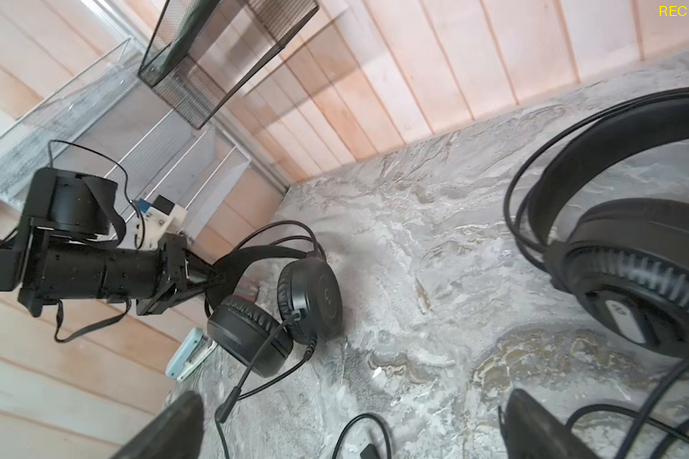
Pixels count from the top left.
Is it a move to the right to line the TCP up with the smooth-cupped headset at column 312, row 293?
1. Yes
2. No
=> 2. No
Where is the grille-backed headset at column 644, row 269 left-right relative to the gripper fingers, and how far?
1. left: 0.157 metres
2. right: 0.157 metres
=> 2. right: 0.157 metres
